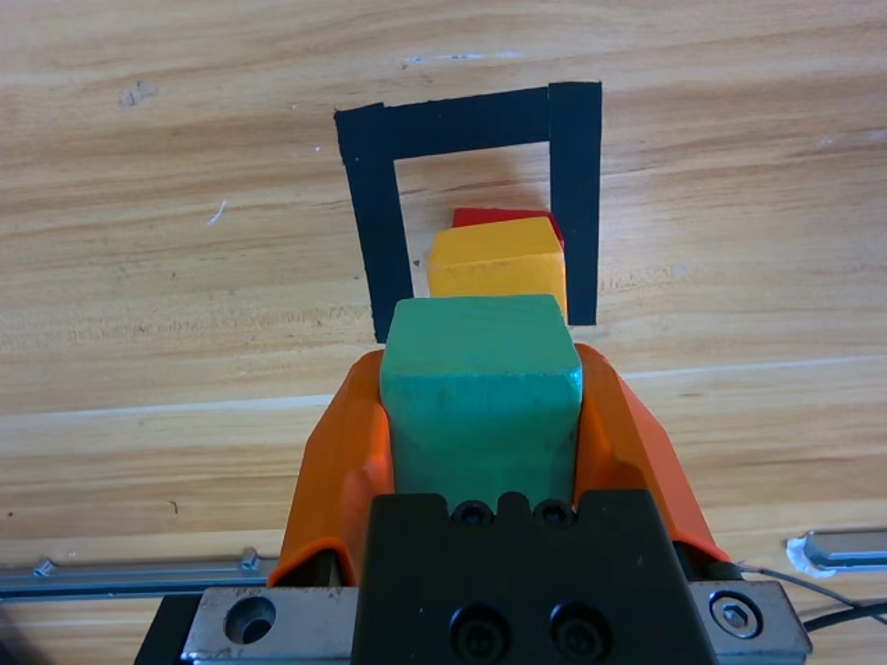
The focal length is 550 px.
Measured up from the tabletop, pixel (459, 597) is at 18 cm.
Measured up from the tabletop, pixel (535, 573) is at 18 cm.
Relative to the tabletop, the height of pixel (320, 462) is 15 cm.
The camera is 23 cm above the tabletop.
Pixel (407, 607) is 18 cm above the tabletop.
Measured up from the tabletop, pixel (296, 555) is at 17 cm.
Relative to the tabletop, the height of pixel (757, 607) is 18 cm.
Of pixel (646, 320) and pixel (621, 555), pixel (621, 555) is higher.
